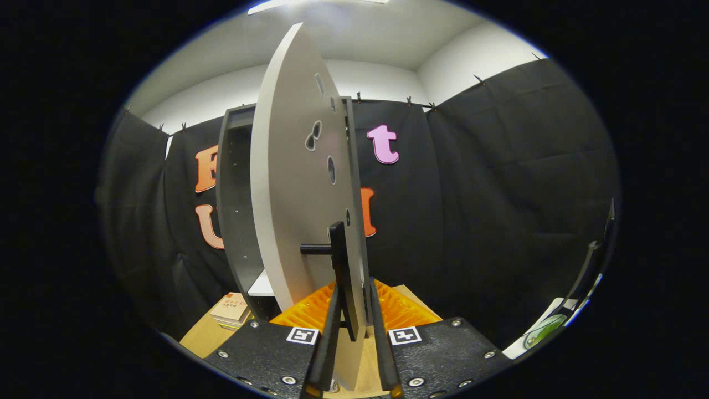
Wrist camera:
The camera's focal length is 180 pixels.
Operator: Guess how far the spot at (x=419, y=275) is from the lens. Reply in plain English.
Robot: In camera coordinates, the spot at (x=419, y=275) has a depth of 1125 mm.
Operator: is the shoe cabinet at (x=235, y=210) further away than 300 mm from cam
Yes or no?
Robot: yes
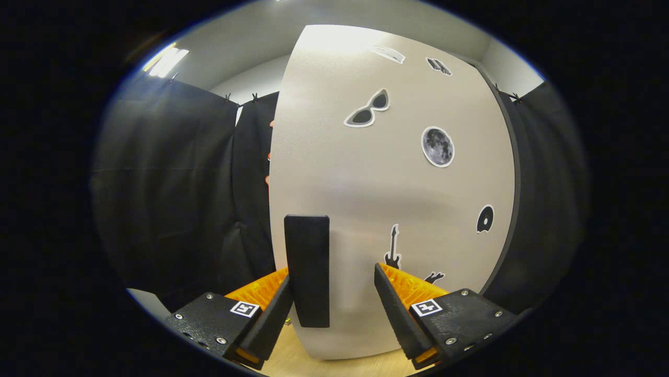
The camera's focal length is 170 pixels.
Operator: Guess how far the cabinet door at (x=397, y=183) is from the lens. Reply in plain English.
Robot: In camera coordinates, the cabinet door at (x=397, y=183) has a depth of 139 mm.
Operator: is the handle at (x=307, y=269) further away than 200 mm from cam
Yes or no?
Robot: no
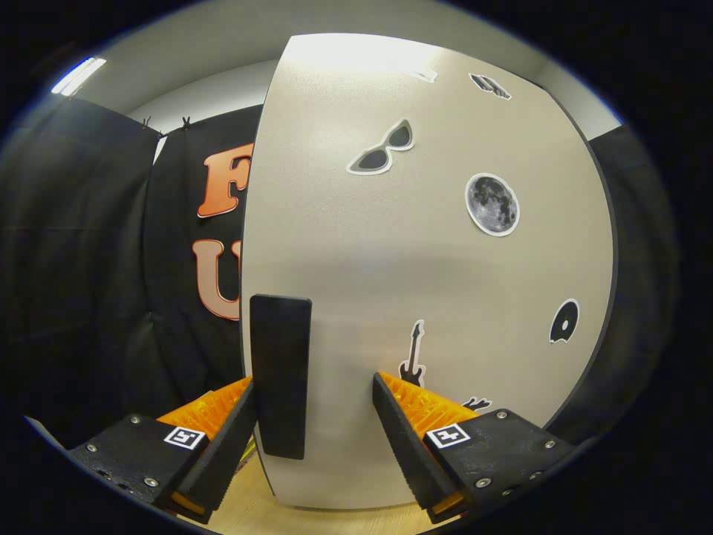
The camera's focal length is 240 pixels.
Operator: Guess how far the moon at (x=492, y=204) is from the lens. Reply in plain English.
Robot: In camera coordinates, the moon at (x=492, y=204) has a depth of 146 mm.
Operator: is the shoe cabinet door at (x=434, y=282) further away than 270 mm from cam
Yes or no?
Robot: no
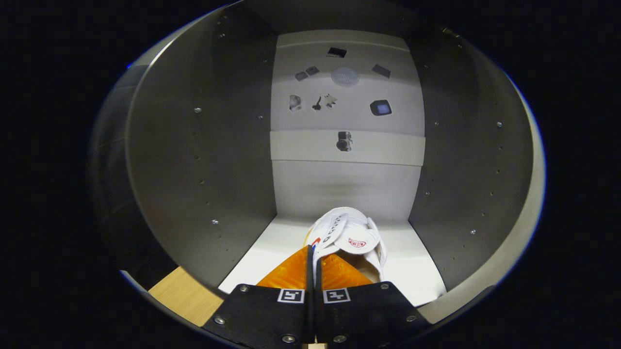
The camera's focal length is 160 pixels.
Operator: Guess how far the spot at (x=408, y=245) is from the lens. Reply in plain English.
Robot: In camera coordinates, the spot at (x=408, y=245) has a depth of 252 mm.
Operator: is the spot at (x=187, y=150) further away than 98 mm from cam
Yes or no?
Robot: yes
